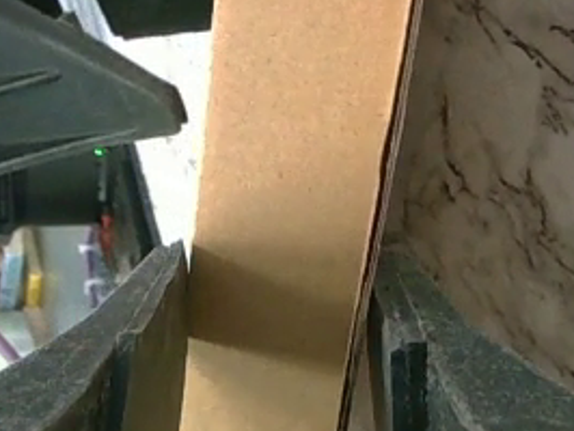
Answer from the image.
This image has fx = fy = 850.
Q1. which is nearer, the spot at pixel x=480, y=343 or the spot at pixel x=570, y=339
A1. The spot at pixel x=480, y=343

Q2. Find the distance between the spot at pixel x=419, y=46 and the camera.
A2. 23.7 centimetres

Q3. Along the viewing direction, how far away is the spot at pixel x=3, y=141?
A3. 25.6 centimetres

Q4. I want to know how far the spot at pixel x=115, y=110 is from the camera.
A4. 23.5 centimetres

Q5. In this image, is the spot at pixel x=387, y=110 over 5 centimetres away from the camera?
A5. Yes

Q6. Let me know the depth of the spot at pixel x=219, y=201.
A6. 13.4 centimetres

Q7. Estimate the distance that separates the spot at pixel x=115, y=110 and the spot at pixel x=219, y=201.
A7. 11.1 centimetres

